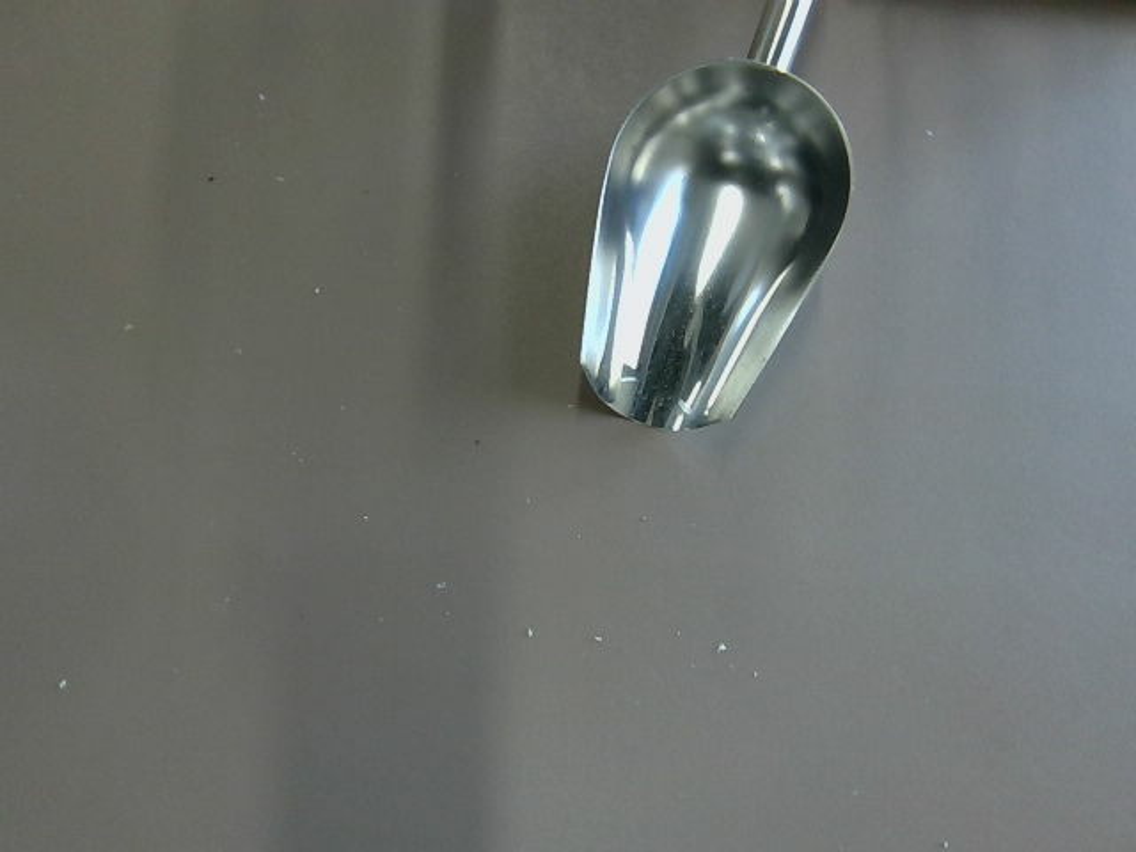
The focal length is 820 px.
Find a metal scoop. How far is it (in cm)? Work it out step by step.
Pixel: (728, 185)
Endpoints: (603, 186), (836, 235)
Apparent size = √((836 − 603)² + (235 − 186)²) = 238 px
True size ≈ 9.6 cm
Depth = focal length × true size ÷ apparent size = 820 × 9.6 ÷ 238 = 33.1 cm
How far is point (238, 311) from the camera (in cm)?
35.9
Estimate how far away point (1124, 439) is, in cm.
35.7
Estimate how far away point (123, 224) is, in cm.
36.3
